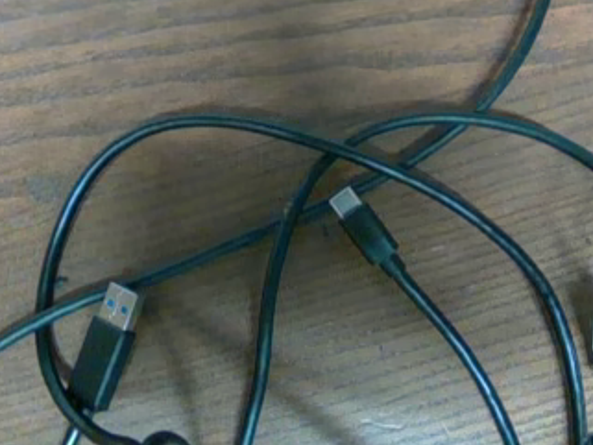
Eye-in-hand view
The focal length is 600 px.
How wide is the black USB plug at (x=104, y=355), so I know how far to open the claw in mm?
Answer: About 15 mm.
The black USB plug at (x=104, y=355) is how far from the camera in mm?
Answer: About 185 mm.
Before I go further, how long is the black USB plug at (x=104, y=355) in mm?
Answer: About 39 mm.
